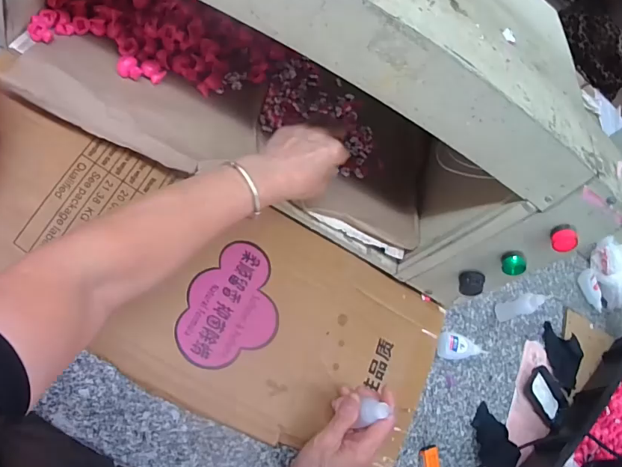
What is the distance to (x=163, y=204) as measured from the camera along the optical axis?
14.07 inches

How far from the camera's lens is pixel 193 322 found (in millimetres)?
449

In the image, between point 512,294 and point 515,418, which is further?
point 512,294

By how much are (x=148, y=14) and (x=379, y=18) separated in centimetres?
35.4

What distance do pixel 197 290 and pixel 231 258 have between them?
53 mm

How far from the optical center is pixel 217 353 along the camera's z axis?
44.8 cm

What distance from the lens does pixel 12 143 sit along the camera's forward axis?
41.5 cm

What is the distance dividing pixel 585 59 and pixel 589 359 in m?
0.990

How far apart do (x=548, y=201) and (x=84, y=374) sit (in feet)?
1.507

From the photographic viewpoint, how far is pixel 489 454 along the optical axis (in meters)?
0.530

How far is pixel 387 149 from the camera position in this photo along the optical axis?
609 millimetres

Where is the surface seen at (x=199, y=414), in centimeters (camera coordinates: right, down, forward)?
(-10.5, 18.4, 42.9)

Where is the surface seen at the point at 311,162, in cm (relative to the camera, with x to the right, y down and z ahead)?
(0.0, -6.9, 44.8)

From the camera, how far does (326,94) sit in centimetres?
60.3

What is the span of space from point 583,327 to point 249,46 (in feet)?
2.384

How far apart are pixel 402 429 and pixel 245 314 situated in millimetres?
241

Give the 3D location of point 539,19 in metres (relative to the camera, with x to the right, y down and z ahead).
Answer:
(0.262, -0.222, 0.421)

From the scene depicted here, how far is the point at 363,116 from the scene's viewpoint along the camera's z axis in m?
0.619

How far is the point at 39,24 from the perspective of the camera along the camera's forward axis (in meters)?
0.441
